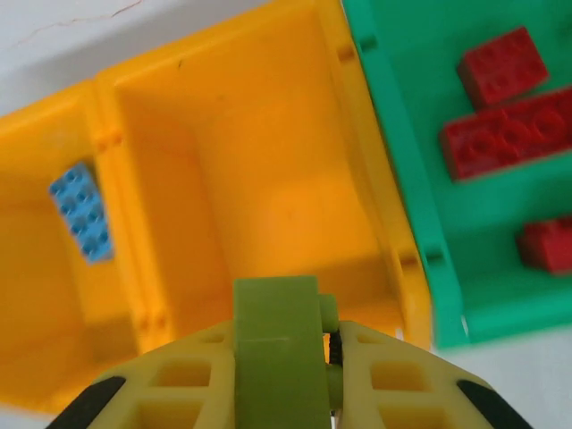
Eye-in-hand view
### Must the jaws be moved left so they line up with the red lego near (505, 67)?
Nope

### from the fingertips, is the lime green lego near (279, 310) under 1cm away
Nope

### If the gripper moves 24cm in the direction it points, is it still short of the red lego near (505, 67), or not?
Nope

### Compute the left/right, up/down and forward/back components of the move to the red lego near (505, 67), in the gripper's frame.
Right: 11.2cm, then up: 5.9cm, then forward: 12.8cm

